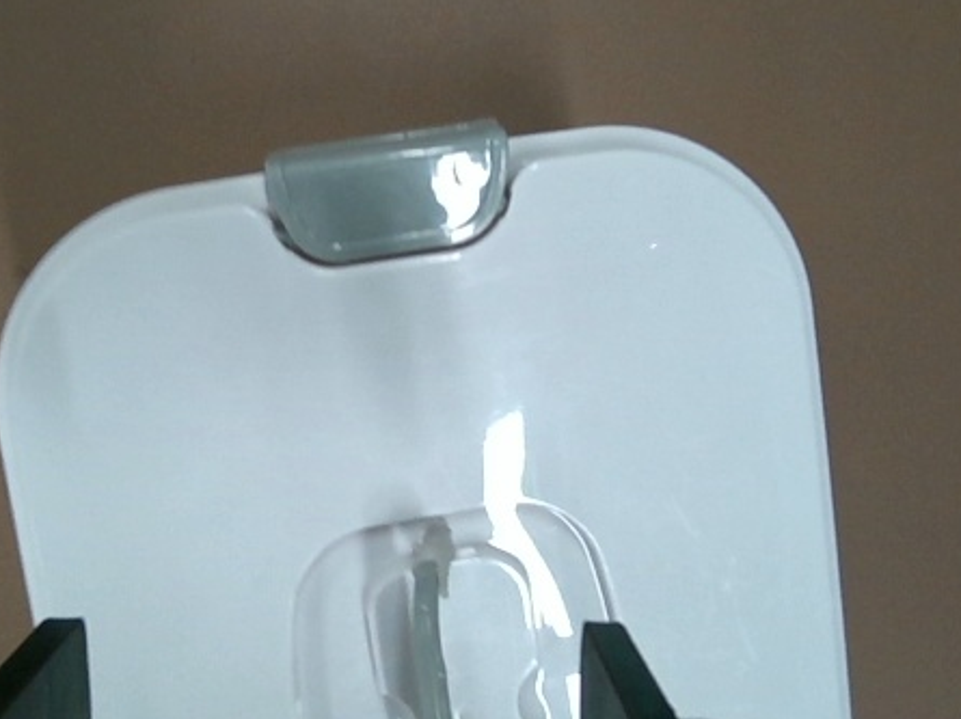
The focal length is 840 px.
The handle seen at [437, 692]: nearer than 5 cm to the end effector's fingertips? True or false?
False.
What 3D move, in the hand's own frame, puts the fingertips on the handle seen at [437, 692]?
Right 2.5 cm, down 4.4 cm, forward 7.5 cm.
